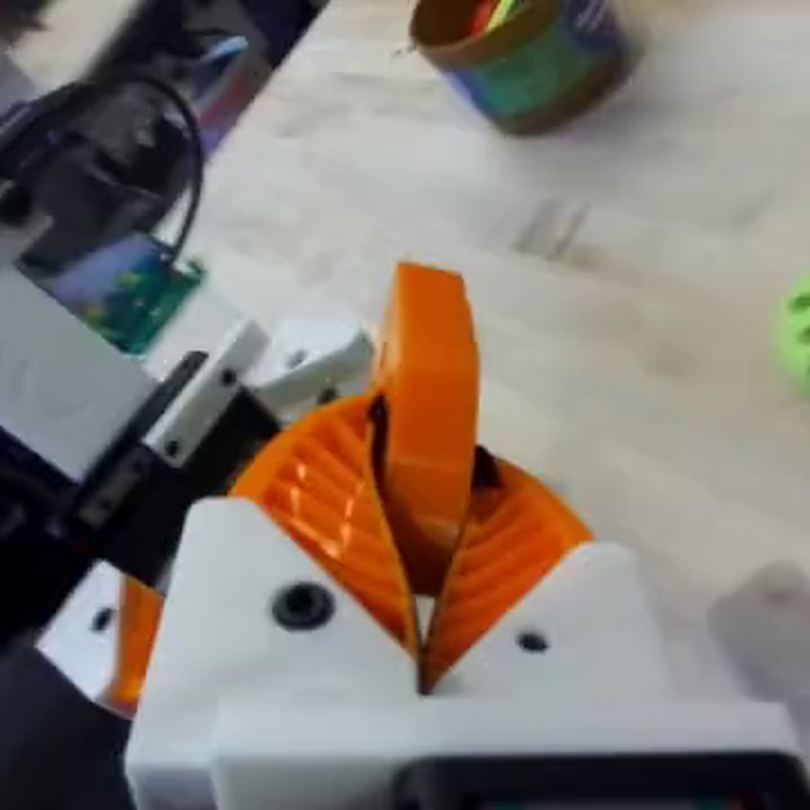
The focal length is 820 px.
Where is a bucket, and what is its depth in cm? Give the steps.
Position in the image: (536, 66)
Edge pixels: (437, 66), (628, 66)
Span in pixels = 628 - 437 = 191 px
Physical span ~ 14.0 cm
Depth = focal length * physical span / span in pixels = 820 * 14.0 / 191 = 60.1 cm
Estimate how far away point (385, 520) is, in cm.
16.3
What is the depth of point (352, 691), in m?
0.123
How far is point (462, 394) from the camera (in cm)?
17.8
